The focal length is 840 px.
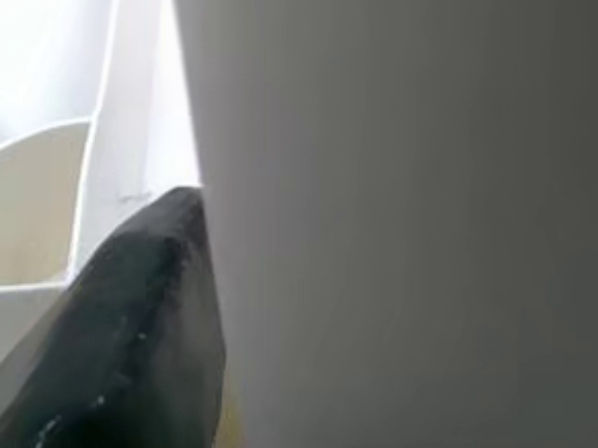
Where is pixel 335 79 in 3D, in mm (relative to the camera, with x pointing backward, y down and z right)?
(-53, -9, 2)

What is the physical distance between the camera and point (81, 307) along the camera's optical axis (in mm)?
71

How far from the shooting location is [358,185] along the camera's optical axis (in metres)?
0.058

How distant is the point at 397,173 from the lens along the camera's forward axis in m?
0.056

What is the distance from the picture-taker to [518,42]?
0.158 feet

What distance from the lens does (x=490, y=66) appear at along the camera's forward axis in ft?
0.163

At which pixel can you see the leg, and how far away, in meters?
[551,62], 0.049 meters

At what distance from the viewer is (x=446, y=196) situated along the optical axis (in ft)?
0.184

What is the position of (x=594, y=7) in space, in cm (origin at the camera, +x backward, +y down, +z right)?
(-4.6, -1.3, 1.7)

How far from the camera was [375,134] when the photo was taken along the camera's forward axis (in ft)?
0.180

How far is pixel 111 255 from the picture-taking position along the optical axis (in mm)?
77
